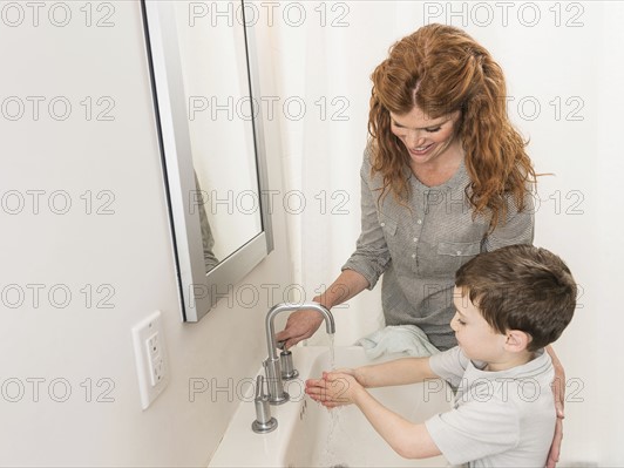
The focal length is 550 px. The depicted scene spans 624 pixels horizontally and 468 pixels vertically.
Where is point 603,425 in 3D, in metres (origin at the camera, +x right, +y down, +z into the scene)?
(0.80, 0.53, 1.53)

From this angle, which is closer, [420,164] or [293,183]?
[420,164]

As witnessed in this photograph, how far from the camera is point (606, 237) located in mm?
1414

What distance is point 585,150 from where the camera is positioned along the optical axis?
4.48 ft

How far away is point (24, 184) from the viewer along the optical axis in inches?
19.8

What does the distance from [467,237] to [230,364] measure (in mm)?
530

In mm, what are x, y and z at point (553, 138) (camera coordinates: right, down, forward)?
(594, -234, 1367)

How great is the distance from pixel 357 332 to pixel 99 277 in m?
1.06

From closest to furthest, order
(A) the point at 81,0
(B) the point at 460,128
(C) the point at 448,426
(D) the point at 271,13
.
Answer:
1. (A) the point at 81,0
2. (C) the point at 448,426
3. (B) the point at 460,128
4. (D) the point at 271,13

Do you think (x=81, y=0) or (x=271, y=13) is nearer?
(x=81, y=0)

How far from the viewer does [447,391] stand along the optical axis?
3.89 feet

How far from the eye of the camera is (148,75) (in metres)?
0.73

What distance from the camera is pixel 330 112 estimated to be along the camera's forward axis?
145 cm

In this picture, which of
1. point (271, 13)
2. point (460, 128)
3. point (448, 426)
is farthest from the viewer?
point (271, 13)

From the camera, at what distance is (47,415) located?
533 mm

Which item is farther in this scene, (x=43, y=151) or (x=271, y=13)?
(x=271, y=13)

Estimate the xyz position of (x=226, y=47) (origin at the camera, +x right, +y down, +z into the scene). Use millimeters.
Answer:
(-168, -368, 1086)

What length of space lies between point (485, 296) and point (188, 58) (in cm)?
59

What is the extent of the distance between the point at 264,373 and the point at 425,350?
0.36 metres

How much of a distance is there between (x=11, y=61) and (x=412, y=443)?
769mm

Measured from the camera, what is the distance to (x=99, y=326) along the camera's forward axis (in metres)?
0.62

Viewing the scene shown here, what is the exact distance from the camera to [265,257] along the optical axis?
1294 mm

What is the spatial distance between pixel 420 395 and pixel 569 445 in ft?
2.03
